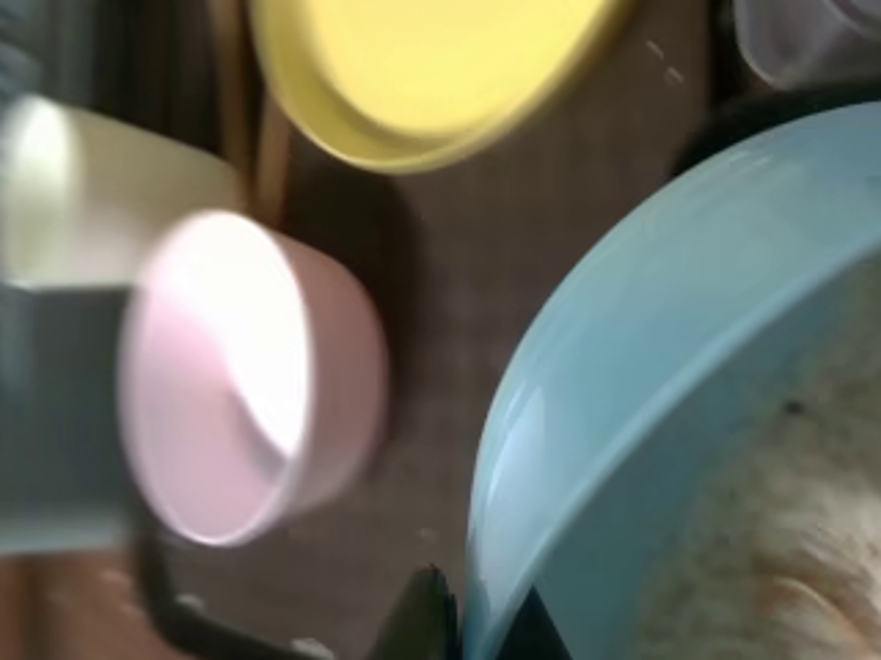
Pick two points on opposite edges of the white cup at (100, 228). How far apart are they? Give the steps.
True span ~ 6.3 cm
Endpoints: (84, 284), (130, 129)
Span in the image = sqrt((130 - 84)**2 + (284 - 129)**2) = 162 px
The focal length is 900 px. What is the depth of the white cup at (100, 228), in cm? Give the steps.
Depth = focal length * true span / span in the image = 900 * 6.3 / 162 = 35.0 cm
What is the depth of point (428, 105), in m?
0.32
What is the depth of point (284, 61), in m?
0.36
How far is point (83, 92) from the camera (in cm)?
44.8
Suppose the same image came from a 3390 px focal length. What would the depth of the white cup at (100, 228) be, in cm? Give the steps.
Depth = focal length * true span / span in the image = 3390 * 6.3 / 162 = 131.8 cm
